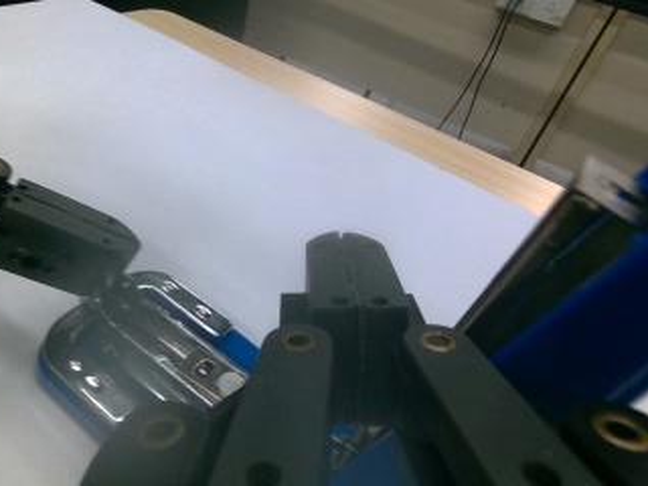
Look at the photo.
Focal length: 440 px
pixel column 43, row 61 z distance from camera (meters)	0.32
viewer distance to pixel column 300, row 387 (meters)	0.06
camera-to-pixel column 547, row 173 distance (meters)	1.36
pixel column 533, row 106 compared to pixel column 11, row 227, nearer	pixel column 11, row 227
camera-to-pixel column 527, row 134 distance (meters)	1.32
